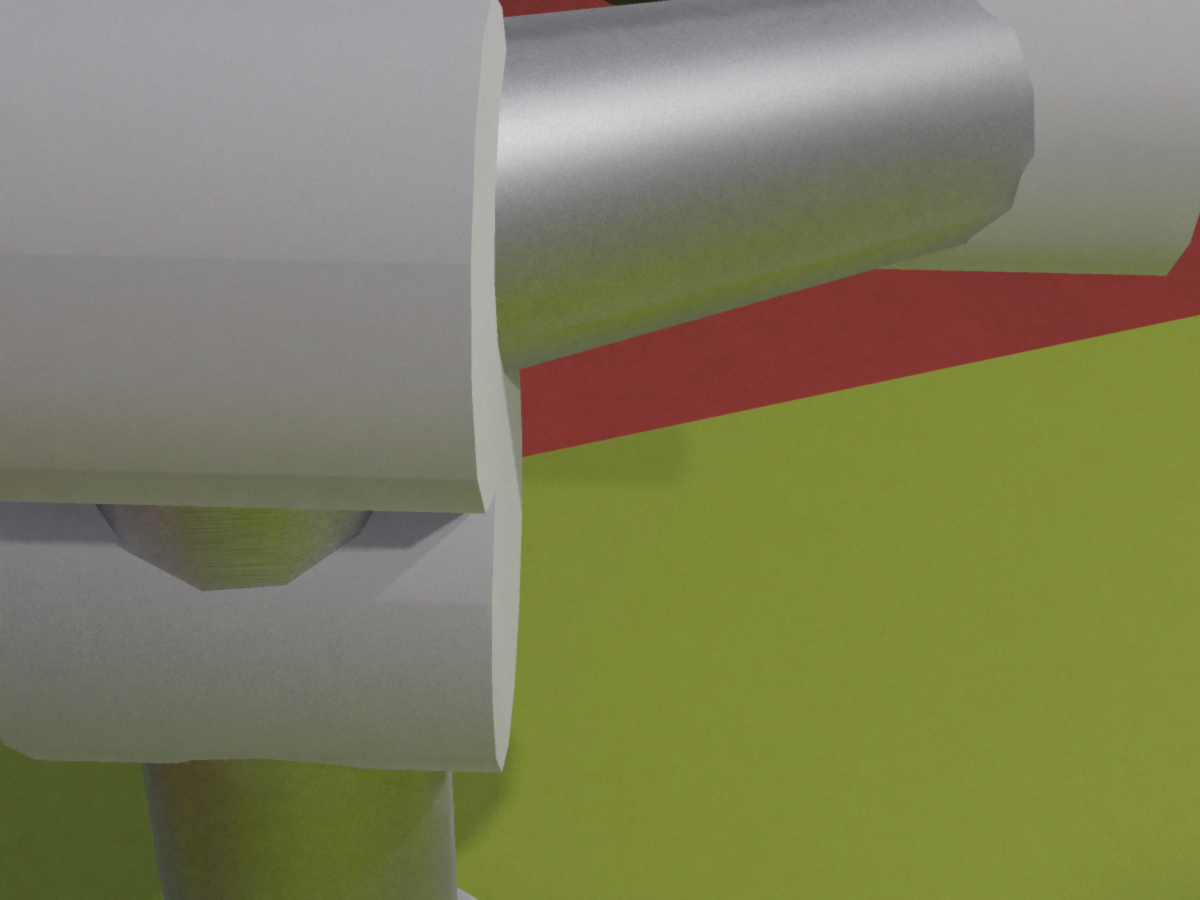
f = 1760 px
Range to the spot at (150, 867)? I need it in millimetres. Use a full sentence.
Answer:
The image puts the spot at (150, 867) at a depth of 578mm.
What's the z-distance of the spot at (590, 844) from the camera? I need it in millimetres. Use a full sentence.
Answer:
Along the camera's viewing axis, the spot at (590, 844) is 590mm out.
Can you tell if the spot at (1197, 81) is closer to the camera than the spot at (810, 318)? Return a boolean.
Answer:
true
